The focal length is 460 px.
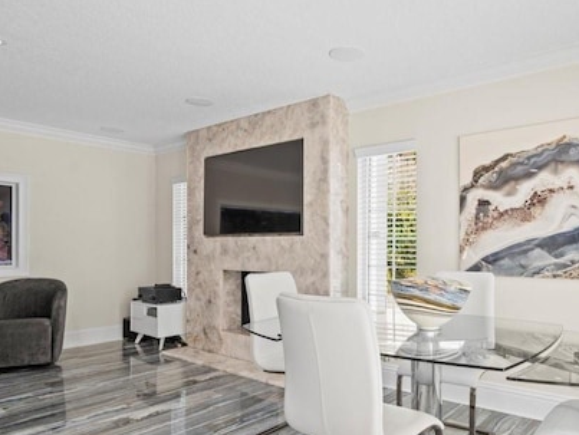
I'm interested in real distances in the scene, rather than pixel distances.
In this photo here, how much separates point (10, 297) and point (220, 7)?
13.3ft

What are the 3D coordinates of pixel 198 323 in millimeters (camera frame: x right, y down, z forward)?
(-1009, 1219, 5388)

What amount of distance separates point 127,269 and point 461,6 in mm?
5236

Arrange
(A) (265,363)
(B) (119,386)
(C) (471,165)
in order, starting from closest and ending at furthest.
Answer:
(A) (265,363), (C) (471,165), (B) (119,386)

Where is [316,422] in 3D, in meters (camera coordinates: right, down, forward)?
(0.11, 0.83, 1.84)

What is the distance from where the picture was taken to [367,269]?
164 inches

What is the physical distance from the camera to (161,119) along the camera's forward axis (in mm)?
5182

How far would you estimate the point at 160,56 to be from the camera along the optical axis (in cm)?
348

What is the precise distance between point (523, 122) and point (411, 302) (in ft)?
6.29

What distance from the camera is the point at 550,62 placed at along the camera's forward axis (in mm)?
3093

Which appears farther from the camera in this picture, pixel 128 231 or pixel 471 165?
pixel 128 231

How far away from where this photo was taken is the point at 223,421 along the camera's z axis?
3.23 m

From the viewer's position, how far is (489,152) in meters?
3.37

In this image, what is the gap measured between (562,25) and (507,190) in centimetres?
112

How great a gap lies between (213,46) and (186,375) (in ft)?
9.51

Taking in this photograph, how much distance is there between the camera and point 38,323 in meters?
4.71

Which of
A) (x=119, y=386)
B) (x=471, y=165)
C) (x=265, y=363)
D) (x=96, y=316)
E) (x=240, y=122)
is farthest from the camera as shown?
(x=96, y=316)

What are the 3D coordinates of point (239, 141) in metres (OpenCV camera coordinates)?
(-0.51, -0.80, 5.01)

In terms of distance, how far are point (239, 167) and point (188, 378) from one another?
2.16 m

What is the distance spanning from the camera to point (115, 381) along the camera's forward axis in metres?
4.28

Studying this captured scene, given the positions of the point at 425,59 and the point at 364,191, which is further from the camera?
the point at 364,191

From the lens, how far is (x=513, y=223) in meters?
3.20

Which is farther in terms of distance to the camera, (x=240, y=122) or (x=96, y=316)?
(x=96, y=316)
